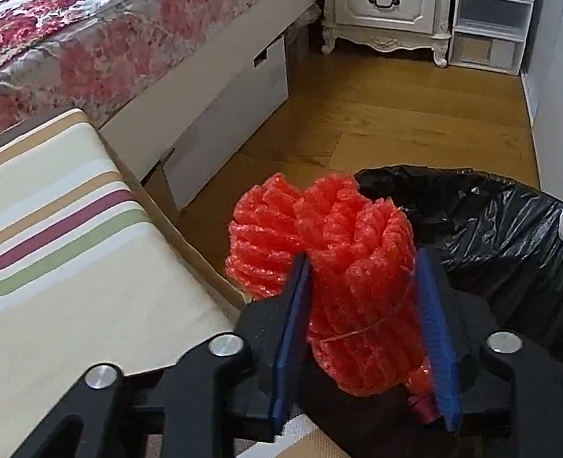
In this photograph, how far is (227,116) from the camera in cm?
118.4

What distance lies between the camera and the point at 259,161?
1259 mm

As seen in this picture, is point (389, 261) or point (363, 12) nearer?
point (389, 261)

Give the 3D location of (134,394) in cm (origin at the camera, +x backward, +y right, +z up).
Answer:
(-7.3, -2.9, -3.2)

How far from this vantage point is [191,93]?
955 millimetres

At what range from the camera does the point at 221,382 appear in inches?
2.83

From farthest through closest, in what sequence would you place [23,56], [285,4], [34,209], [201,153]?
[285,4]
[201,153]
[23,56]
[34,209]

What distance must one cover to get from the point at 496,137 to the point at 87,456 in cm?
141.9

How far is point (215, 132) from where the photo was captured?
116.0 centimetres

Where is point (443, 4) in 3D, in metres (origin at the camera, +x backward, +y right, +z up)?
(-1.377, 0.605, 0.859)

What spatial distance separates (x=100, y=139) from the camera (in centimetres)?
27.6

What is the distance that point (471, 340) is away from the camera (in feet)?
0.24

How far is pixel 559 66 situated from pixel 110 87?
1.14m

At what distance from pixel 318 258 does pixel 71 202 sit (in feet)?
0.59

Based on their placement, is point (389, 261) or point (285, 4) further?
point (285, 4)

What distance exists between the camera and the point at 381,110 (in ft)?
4.53

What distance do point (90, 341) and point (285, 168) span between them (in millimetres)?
1086

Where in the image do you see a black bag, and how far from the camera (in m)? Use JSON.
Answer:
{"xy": [495, 220], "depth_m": 0.309}
